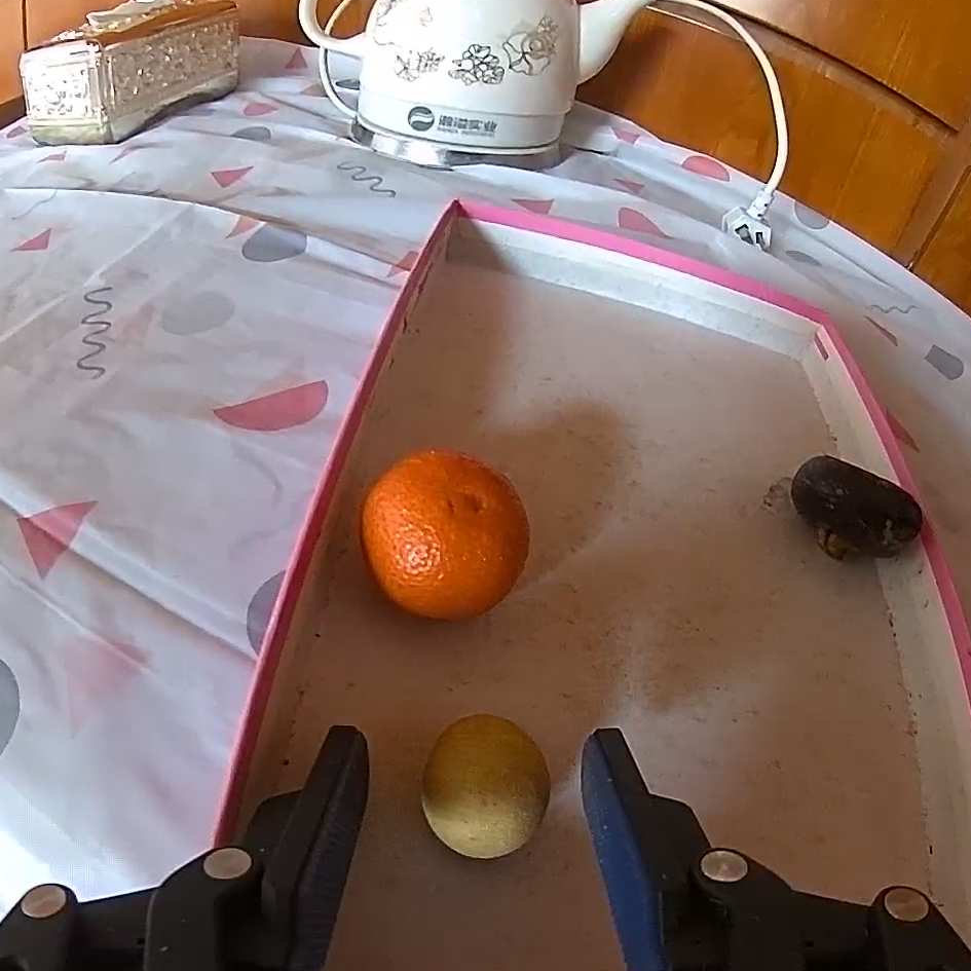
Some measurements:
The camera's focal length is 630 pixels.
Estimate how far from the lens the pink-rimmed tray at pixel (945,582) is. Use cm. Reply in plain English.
The pink-rimmed tray at pixel (945,582) lies at roughly 16.1 cm from the camera.
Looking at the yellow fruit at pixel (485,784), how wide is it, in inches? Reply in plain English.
Width-wise, the yellow fruit at pixel (485,784) comes in at 1.0 in.
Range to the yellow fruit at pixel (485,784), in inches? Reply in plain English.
Measured from the camera, the yellow fruit at pixel (485,784) is 4.4 in away.
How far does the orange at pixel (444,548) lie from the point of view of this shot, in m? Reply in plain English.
The camera sees the orange at pixel (444,548) at a depth of 0.129 m.
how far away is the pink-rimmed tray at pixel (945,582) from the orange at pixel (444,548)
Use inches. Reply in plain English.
From the orange at pixel (444,548) to the pink-rimmed tray at pixel (945,582) it is 6.4 in.
